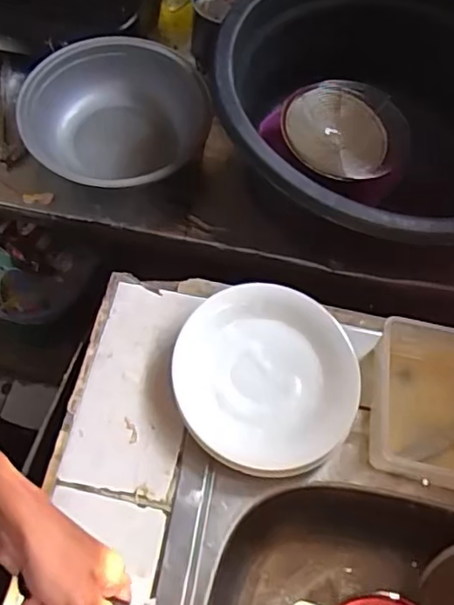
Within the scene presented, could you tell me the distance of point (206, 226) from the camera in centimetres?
91.7

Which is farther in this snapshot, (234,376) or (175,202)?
(175,202)

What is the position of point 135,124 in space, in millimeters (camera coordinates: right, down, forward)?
(-158, -308, 954)

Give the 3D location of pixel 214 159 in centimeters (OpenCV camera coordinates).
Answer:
(-2.2, -24.3, 95.2)

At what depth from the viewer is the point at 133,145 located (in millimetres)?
952

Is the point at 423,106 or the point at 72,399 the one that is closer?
the point at 72,399

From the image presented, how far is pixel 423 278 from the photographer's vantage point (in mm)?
927

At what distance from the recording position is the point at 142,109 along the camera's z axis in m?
0.951

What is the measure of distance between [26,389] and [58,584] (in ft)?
3.269

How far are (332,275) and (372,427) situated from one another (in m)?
0.336

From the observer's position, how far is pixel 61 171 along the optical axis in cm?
81.8

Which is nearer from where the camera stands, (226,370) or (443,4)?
(226,370)

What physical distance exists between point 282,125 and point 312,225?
0.166 meters

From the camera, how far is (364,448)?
64.8 centimetres

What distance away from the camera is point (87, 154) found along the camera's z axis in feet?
3.084

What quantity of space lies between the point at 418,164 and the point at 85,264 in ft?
2.297

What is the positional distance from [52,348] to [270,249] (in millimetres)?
569

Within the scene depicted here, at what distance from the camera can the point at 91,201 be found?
2.981 ft

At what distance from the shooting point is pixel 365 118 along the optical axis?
882 mm

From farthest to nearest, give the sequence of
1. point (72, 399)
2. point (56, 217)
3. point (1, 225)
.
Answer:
point (1, 225) > point (56, 217) > point (72, 399)

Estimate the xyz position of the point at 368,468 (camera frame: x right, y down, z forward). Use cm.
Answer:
(14.5, 16.8, 64.2)

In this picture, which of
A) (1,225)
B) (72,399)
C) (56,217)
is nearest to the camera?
(72,399)

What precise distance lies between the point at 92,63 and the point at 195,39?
20.0 cm
